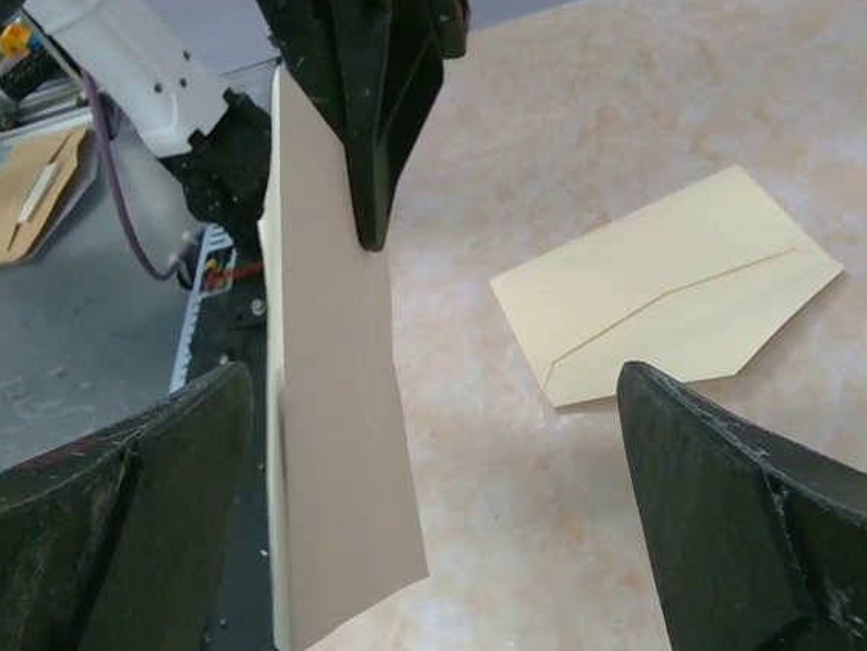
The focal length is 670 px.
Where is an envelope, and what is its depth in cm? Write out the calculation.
Pixel: (675, 288)
Edges: (530, 365), (807, 235)
Span in the image = √((807 - 530)² + (365 - 235)²) = 306 px
Real span ≈ 21.9 cm
Depth = focal length × real span / span in the image = 670 × 21.9 / 306 = 48.0 cm
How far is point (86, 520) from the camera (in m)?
0.080
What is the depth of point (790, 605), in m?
0.076
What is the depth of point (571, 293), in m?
0.505
